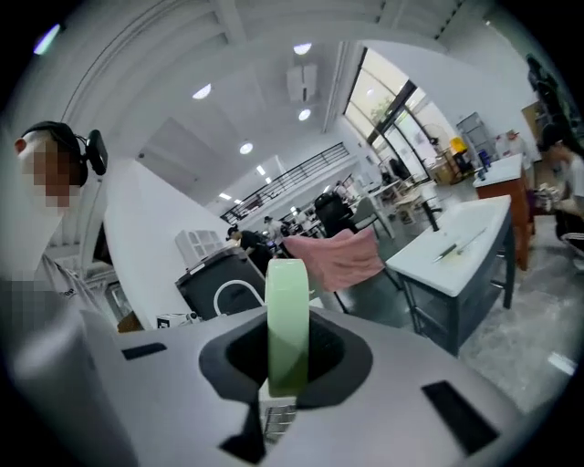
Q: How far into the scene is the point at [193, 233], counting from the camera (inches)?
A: Looks like 87.5 in.
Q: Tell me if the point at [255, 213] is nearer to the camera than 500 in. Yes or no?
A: Yes
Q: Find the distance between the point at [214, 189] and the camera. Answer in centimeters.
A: Approximately 657.5 cm.
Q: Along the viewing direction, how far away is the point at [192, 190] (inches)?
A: It's 233.9 in away.
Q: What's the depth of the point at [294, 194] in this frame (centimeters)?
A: Depth: 625.4 cm.
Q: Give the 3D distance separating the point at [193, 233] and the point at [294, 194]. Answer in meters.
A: Straight line: 4.852 m.
